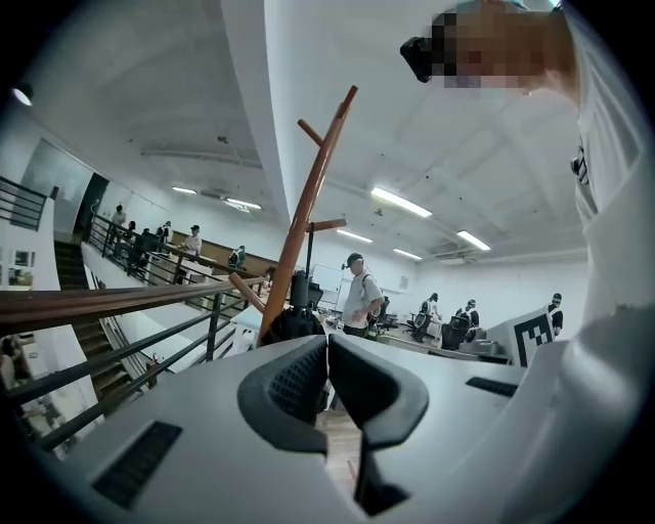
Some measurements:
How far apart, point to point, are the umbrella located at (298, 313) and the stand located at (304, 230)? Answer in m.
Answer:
0.157 m
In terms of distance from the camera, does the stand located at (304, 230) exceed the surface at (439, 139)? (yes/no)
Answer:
no
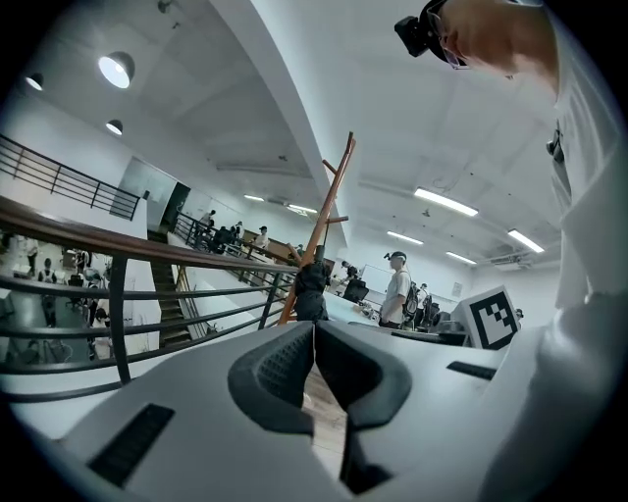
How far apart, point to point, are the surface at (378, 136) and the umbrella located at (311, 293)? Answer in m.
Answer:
3.070 m
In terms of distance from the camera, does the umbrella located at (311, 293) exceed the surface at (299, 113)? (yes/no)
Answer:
no
